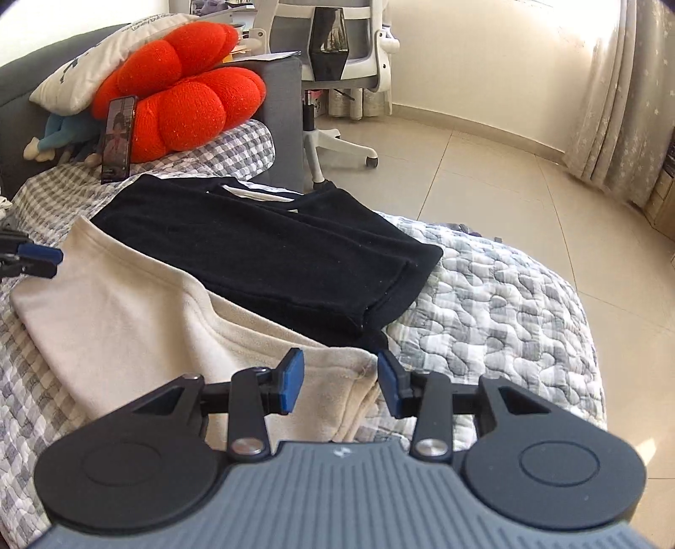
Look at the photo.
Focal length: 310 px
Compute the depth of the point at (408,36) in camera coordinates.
The point at (408,36) sits about 1555 millimetres away.
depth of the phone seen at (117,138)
Estimated at 412 millimetres.
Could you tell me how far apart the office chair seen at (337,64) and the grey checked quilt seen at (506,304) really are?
Approximately 935 millimetres.
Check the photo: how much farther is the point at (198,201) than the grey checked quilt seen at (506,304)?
Approximately 83 millimetres.
